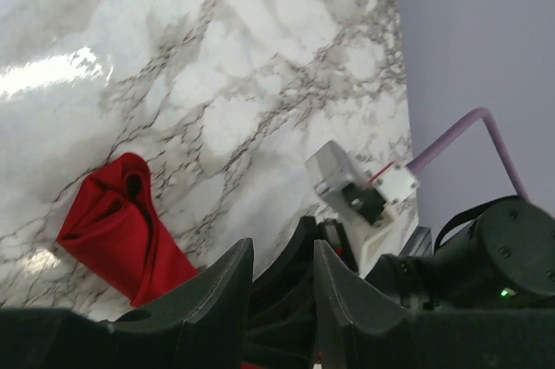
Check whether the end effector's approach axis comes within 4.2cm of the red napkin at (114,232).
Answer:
No.
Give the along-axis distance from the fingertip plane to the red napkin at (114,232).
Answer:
That'd be 3.3cm.
